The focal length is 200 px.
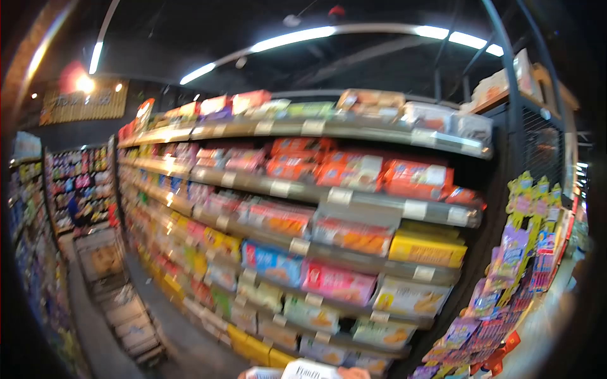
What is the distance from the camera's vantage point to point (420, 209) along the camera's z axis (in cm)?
47.6

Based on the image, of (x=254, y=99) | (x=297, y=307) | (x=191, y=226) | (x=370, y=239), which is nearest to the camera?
(x=370, y=239)

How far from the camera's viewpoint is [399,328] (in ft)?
1.896

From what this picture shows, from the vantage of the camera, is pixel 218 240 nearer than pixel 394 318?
No

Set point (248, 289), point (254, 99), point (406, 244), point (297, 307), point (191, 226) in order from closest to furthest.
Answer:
point (406, 244)
point (297, 307)
point (248, 289)
point (191, 226)
point (254, 99)

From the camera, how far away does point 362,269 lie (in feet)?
2.036

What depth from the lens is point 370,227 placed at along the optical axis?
24.00 inches

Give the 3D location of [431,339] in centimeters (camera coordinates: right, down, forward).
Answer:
(50.2, 58.2, 47.7)

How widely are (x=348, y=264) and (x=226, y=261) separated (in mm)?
627

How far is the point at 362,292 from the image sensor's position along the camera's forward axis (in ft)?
2.054

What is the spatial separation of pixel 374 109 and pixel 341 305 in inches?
28.08

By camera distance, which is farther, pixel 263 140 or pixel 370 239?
pixel 263 140

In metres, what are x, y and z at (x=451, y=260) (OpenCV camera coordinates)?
(0.462, 0.215, 0.459)

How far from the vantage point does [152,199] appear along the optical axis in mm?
1273

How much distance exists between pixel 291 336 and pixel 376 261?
27.32 inches

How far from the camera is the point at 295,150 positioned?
0.678 meters

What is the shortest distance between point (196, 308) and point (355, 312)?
1369mm

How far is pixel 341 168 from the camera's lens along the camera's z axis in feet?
1.924

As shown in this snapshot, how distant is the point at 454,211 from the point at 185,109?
2.709m

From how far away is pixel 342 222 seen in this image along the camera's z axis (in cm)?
64.6

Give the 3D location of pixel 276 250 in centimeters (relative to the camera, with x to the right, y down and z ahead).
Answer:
(-11.4, 22.9, 74.4)

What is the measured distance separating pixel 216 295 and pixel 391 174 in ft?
4.000

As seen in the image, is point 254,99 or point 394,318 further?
point 254,99
